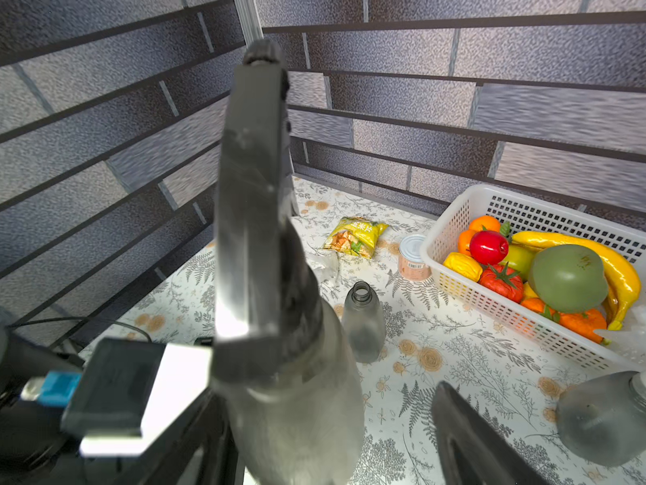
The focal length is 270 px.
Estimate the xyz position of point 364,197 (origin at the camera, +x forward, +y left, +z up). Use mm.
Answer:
(807, -124, 123)

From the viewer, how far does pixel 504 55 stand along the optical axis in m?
0.474

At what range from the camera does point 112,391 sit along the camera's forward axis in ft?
0.323

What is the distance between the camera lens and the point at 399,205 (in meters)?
0.769

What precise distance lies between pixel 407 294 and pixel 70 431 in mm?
543

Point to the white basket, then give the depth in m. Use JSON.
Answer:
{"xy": [479, 294], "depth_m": 0.458}

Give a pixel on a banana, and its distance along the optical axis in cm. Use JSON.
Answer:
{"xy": [618, 271], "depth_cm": 42.4}

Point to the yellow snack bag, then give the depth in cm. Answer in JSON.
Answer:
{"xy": [354, 235], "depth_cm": 64.3}

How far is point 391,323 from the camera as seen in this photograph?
1.726 feet

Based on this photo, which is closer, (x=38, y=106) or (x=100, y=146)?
(x=38, y=106)

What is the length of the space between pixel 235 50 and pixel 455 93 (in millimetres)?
553

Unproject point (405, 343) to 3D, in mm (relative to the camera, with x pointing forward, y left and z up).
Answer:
(495, -152, -173)

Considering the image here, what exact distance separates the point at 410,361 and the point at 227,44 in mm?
799

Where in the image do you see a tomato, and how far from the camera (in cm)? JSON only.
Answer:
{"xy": [500, 281], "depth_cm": 47.4}

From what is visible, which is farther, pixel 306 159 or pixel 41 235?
pixel 306 159

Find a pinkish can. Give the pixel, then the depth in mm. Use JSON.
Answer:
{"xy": [411, 256], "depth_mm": 554}

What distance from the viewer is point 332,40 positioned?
0.632 metres

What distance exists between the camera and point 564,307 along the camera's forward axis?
0.407 metres

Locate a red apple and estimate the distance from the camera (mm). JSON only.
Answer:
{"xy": [489, 247], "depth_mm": 491}

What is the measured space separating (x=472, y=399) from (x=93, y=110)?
0.822 metres

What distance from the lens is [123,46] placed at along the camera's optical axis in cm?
52.6

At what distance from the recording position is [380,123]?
685mm

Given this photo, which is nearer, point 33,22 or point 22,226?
point 33,22
